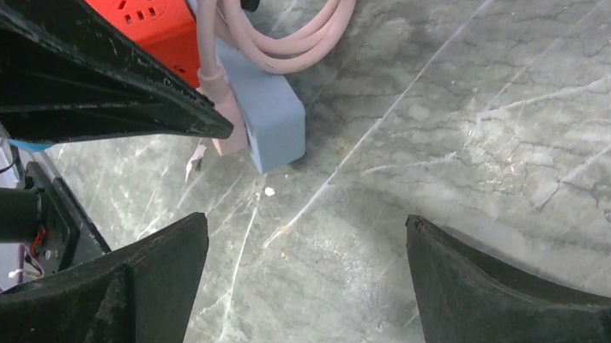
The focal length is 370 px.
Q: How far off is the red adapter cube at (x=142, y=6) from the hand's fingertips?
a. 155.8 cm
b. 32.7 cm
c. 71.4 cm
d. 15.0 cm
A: d.
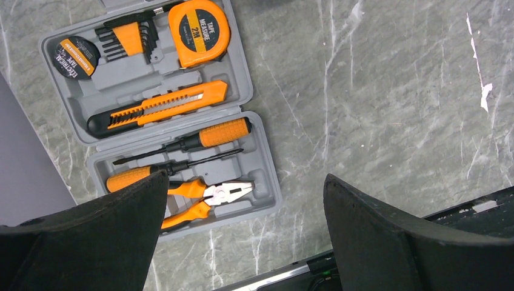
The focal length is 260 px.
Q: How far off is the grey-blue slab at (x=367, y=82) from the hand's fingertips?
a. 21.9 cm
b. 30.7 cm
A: a.
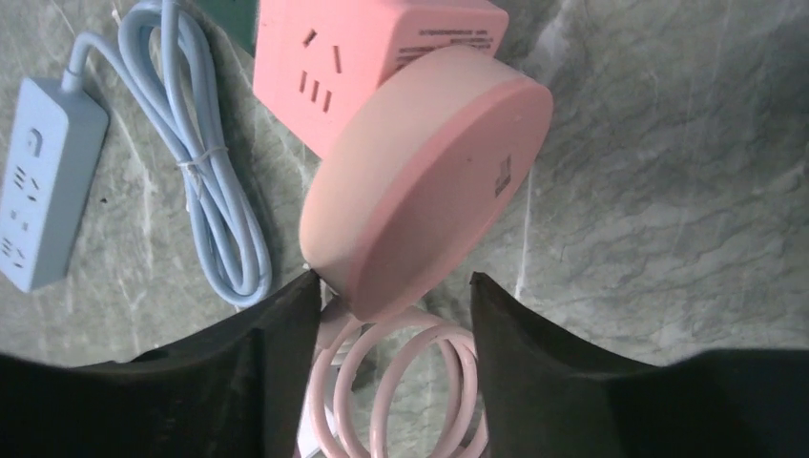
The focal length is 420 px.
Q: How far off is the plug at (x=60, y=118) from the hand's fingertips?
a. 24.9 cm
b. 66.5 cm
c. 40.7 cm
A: a.
